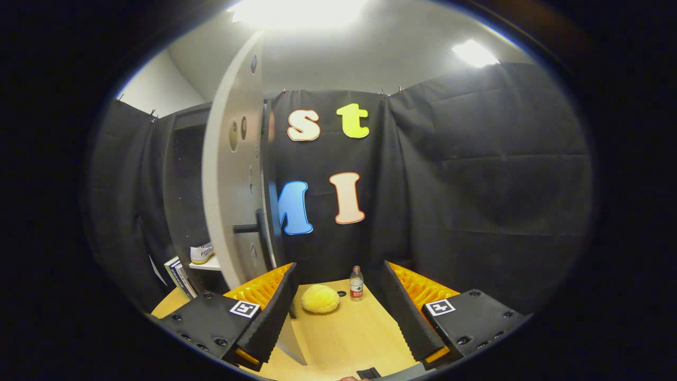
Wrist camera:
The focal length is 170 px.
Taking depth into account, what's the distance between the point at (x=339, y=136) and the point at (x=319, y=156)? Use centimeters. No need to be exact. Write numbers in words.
nineteen centimetres
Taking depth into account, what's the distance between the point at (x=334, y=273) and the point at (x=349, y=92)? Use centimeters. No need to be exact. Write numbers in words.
one hundred thirty-nine centimetres
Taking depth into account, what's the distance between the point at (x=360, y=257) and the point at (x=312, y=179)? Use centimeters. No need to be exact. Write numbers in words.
sixty-two centimetres
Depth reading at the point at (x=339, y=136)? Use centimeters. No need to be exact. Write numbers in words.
ninety-nine centimetres
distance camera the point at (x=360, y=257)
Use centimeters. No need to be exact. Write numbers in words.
one hundred two centimetres
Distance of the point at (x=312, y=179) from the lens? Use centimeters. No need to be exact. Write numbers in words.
ninety-six centimetres
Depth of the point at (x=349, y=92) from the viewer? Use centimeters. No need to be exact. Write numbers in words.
one hundred one centimetres
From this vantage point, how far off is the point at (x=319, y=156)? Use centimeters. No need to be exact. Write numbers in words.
ninety-seven centimetres
